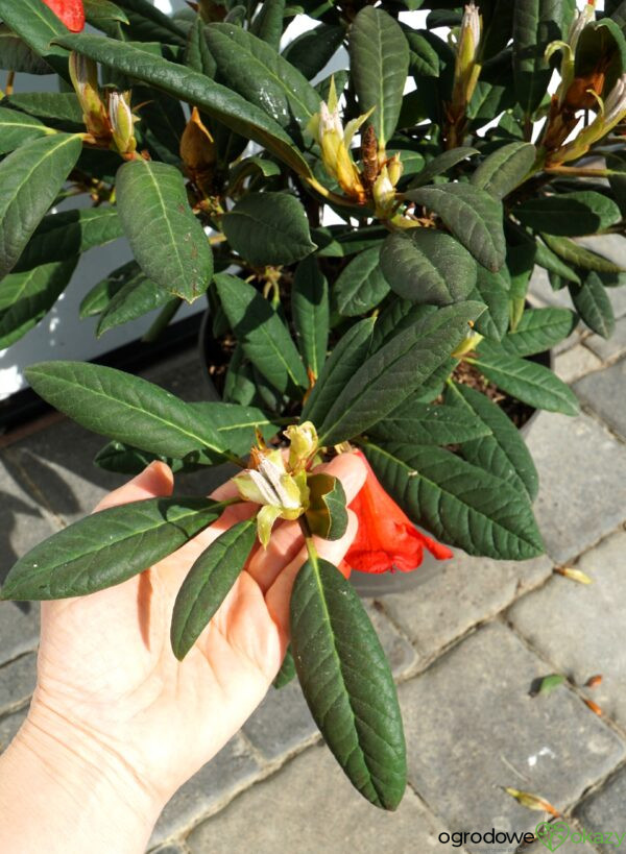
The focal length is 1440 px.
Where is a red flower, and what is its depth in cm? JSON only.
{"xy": [386, 533], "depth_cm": 72.9}
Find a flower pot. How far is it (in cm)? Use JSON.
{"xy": [367, 580], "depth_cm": 95.0}
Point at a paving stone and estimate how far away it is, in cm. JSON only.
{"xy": [293, 709], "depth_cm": 95.7}
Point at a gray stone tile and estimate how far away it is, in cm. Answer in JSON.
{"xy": [460, 596], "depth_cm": 101.2}
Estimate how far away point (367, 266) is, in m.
0.747
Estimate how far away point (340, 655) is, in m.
0.645
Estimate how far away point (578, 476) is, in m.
1.074
